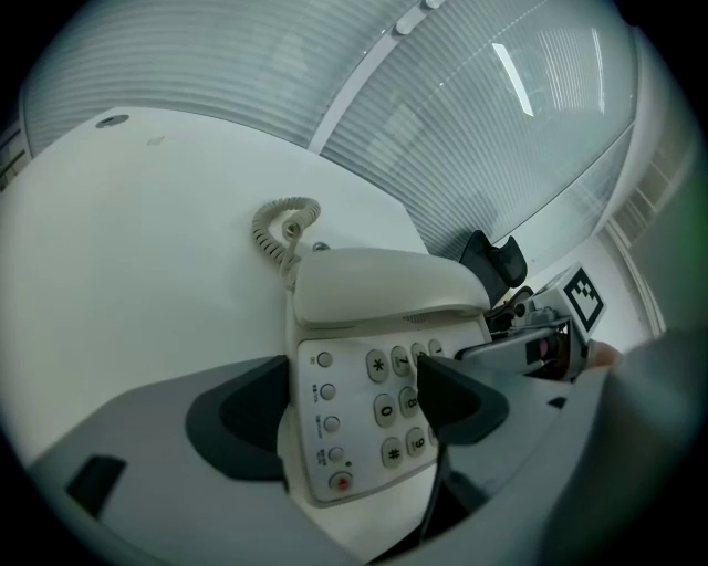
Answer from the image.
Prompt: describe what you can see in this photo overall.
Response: a fisheye view looks down on a white table with a corded desk phone on it, its coiled cord lying to one side. two grey gripper fingers with black tips reach in from the bottom, over the phone's buttons. behind the table are panels with fine horizontal stripes, and off to the right there's another device with a black and white square marker on it.

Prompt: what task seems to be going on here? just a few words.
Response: handling a desk phone with a gripper

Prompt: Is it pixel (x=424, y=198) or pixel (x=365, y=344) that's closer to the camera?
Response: pixel (x=365, y=344)

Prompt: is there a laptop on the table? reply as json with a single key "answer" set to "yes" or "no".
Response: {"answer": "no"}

